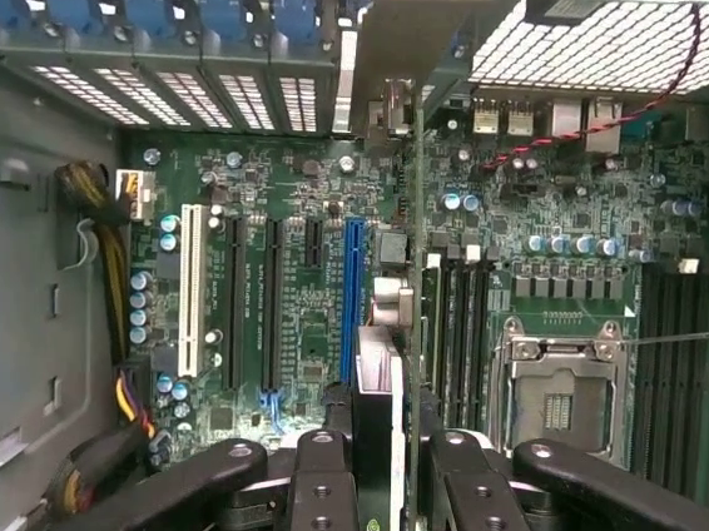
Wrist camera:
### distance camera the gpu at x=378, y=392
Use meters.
Roughly 0.119 meters

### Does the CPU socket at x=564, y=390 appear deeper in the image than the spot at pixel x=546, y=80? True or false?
True

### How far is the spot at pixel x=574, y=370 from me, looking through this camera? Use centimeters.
Roughly 26.5 centimeters

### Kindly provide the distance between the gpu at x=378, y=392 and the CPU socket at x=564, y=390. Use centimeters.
Roughly 18.7 centimeters

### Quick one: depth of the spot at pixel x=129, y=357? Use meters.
Roughly 0.249 meters

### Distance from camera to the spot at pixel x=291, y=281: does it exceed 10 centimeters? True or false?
True

